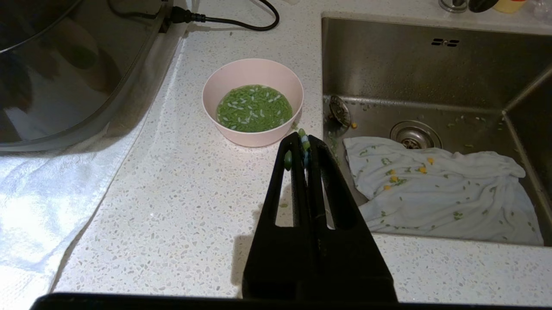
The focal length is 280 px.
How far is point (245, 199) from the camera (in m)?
0.311
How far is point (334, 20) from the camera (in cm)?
52.0
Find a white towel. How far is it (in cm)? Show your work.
Location: (443, 194)
Edges: (355, 183), (528, 197)
Apparent span = sqrt((528 - 355)^2 + (197 - 183)^2) = 174 px
Actual span ≈ 35.7 cm
Distance = focal length * actual span / apparent span = 280 * 35.7 / 174 = 57.4 cm
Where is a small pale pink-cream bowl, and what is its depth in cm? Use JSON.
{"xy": [250, 71], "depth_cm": 37.5}
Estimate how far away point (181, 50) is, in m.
0.436
